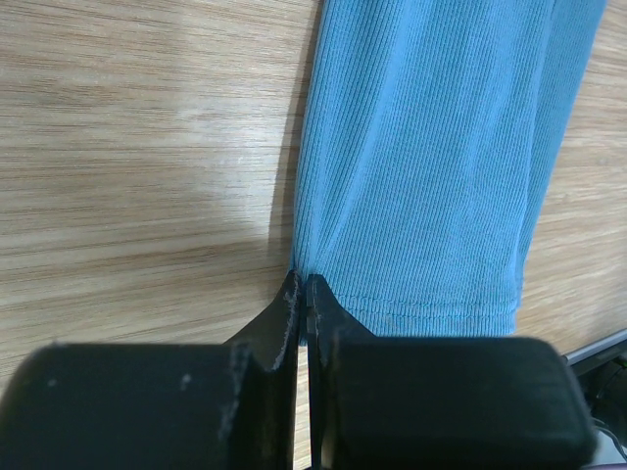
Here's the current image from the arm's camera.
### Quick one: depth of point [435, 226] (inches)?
6.6 inches

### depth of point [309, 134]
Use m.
0.134 meters

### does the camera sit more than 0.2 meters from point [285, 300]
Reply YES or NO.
NO

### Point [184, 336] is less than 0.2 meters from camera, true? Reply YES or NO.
YES

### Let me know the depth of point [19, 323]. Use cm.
11.2 centimeters

